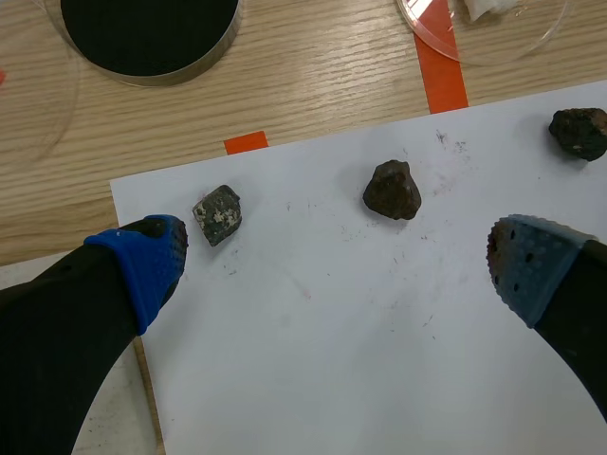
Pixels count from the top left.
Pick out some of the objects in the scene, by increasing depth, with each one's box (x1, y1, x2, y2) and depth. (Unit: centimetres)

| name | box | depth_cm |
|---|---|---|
| dark rock | [193, 185, 242, 246] | 15.7 |
| dark rock | [363, 160, 422, 220] | 16.5 |
| dark rock | [549, 108, 607, 161] | 17.1 |
| round black dish | [61, 0, 240, 78] | 17.2 |
| clear petri dish | [42, 0, 243, 86] | 17.3 |
| clear petri dish | [0, 0, 79, 173] | 17.7 |
| white paper sheet | [112, 82, 607, 455] | 18.1 |
| orange tape strip | [224, 131, 268, 155] | 18.1 |
| orange tape strip | [414, 0, 469, 114] | 18.5 |
| clear petri dish | [396, 0, 572, 65] | 18.5 |

